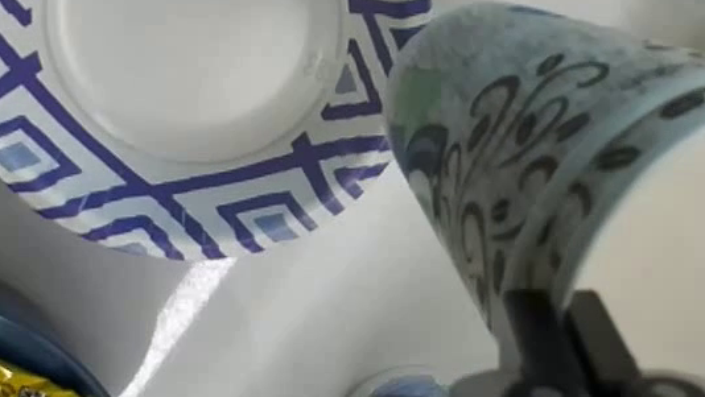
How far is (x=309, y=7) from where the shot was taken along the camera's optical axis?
33.6 centimetres

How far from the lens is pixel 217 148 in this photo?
35.1cm

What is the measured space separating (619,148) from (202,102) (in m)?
0.21

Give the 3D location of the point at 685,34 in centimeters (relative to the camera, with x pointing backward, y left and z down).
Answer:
(-36.3, -12.6, -6.1)

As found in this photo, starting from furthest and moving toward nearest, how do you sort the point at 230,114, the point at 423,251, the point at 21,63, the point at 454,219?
the point at 423,251, the point at 230,114, the point at 21,63, the point at 454,219

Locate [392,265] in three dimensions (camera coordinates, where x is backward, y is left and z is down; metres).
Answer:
(-0.389, -0.016, 0.027)

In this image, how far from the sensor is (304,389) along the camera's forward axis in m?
0.41

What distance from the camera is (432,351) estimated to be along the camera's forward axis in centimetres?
41.0

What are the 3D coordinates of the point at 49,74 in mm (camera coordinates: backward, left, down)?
(-331, 102, -41)

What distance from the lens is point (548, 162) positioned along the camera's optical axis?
173 millimetres

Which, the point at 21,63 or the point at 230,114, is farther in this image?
the point at 230,114

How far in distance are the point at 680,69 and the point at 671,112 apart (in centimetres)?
1.6

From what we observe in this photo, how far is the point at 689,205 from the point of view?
0.689 ft

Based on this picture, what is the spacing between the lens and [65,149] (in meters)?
0.33

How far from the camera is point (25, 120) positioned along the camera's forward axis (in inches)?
12.51

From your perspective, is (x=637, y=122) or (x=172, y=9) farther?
(x=172, y=9)

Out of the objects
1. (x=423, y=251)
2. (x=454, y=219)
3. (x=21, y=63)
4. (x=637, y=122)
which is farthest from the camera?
(x=423, y=251)

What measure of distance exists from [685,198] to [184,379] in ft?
0.81

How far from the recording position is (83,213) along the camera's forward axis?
1.060 ft

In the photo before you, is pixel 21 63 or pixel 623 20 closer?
pixel 21 63

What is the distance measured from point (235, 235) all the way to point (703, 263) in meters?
0.17

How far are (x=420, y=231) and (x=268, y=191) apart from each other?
0.07 metres

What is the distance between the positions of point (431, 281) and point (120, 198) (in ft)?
0.43
